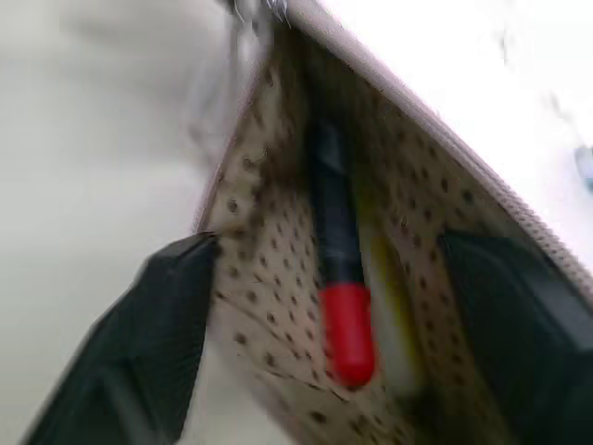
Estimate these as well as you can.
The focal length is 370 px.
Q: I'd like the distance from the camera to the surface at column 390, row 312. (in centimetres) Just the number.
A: 14
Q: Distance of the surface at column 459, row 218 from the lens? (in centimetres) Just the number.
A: 9
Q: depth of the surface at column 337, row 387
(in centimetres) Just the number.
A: 12
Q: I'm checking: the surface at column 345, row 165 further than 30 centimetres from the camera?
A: Nope.
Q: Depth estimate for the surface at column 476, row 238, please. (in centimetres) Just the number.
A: 8
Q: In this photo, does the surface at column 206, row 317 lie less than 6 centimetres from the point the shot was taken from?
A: Nope.
